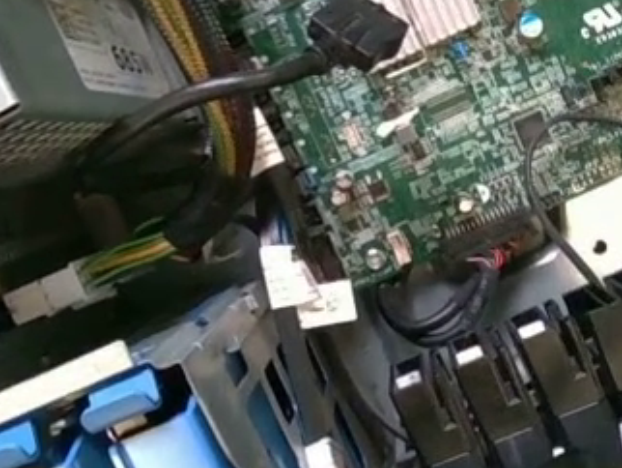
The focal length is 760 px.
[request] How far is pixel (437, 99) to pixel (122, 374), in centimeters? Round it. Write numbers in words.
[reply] seventeen centimetres
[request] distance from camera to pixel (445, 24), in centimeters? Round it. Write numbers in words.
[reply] twenty-seven centimetres
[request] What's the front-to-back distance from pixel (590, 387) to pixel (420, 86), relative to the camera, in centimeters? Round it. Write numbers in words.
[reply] seven centimetres
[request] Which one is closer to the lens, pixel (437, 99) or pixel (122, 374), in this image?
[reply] pixel (122, 374)
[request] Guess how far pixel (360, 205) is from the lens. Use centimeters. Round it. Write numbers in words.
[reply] twenty-nine centimetres
